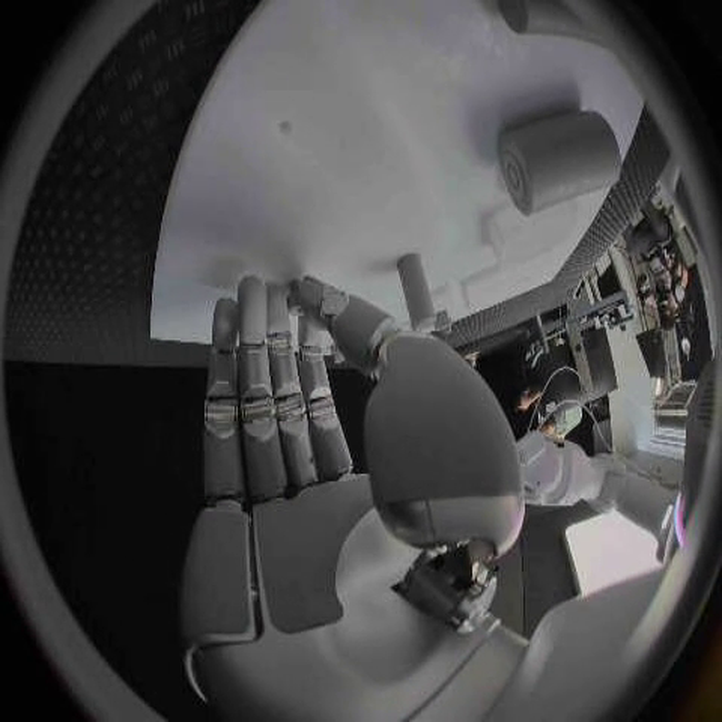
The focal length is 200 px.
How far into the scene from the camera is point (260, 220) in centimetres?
7.8

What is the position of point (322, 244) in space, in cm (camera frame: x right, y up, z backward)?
(-1.8, 5.1, -10.5)

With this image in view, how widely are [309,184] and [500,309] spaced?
42.1 cm

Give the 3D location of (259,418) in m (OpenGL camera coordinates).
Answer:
(-0.044, -0.022, -0.085)

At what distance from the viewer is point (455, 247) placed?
13.8cm

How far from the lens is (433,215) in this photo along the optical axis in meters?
0.106

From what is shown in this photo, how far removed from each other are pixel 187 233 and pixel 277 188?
45 millimetres

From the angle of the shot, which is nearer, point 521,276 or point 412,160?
point 412,160

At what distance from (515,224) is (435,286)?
0.093m

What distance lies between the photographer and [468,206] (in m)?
0.101

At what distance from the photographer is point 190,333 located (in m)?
0.141

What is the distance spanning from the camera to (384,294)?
18.1 centimetres

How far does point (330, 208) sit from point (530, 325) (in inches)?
59.29

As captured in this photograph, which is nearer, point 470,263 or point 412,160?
point 412,160

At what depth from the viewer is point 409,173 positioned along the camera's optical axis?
0.077 m

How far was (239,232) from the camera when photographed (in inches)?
3.09

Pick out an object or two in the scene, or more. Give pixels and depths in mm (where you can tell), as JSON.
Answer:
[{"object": "small peg", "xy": [417, 288], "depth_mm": 116}, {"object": "thick cylinder", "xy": [557, 158]}]

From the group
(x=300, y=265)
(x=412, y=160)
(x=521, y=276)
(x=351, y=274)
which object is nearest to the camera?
(x=412, y=160)
